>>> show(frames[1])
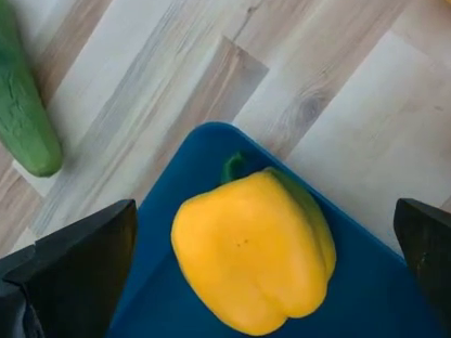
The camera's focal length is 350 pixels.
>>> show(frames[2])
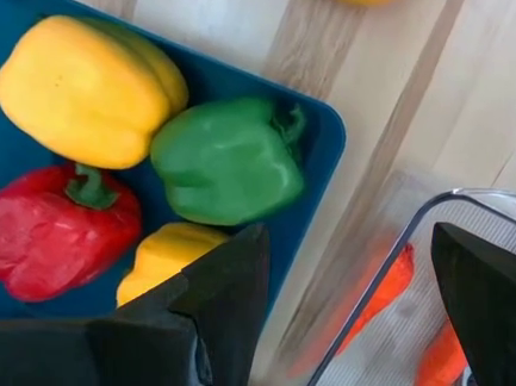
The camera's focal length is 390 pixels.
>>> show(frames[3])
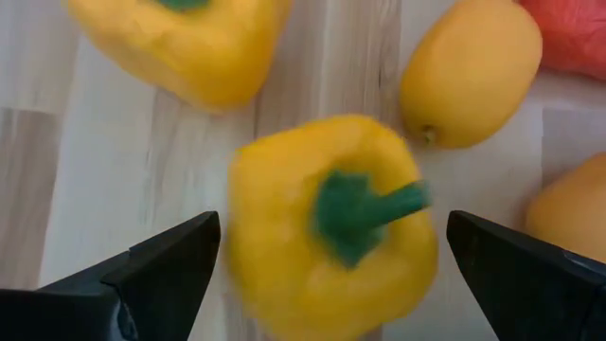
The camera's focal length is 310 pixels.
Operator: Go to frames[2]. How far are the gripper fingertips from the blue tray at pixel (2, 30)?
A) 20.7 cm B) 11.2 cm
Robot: A
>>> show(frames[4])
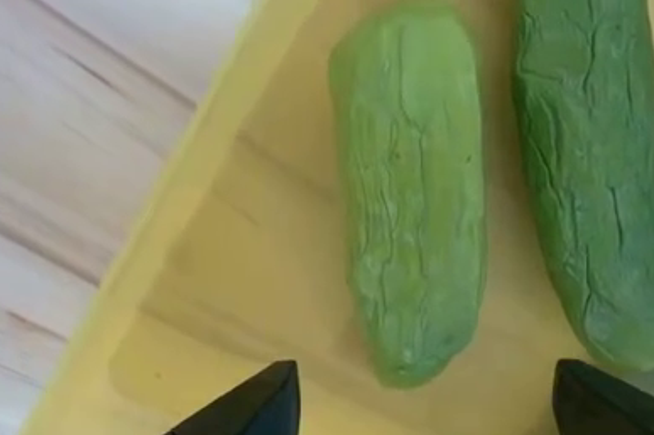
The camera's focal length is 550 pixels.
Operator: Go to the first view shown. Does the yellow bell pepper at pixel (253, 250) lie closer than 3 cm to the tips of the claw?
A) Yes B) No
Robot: B
